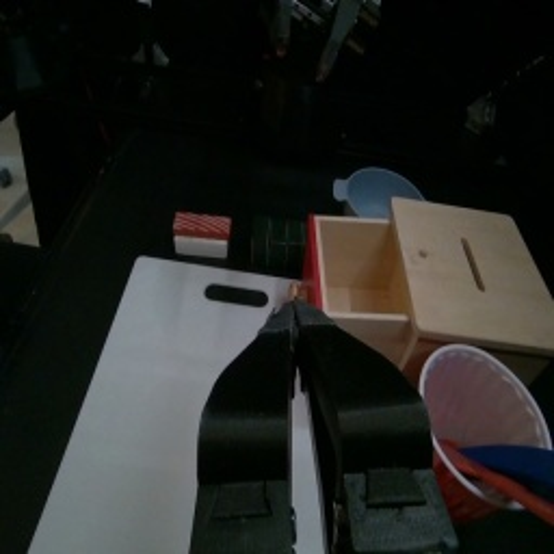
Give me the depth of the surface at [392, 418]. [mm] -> 73 mm.
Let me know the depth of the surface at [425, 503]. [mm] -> 68 mm.
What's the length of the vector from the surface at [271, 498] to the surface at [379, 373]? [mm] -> 35 mm.
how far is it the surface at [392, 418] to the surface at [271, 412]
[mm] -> 26 mm.
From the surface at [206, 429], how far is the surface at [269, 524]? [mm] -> 19 mm.
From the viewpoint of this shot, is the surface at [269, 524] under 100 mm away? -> Yes.
